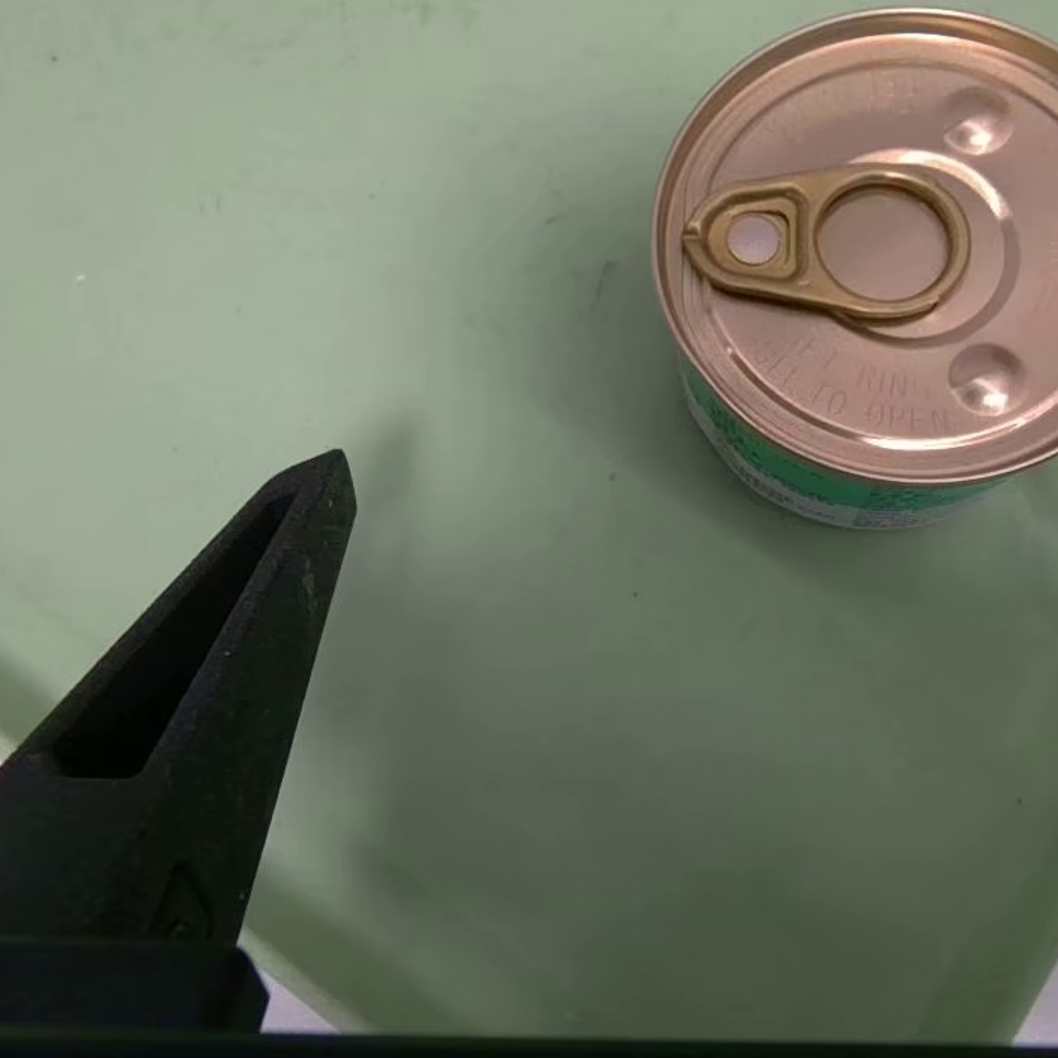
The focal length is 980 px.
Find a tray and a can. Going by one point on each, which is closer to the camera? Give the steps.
Tray: at (131, 236), depth: about 17.2 cm
Can: at (920, 229), depth: about 12.6 cm
Depths: 12.6 < 17.2
Answer: can
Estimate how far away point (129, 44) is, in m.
0.181
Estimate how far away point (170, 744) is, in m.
0.076
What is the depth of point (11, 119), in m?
0.180
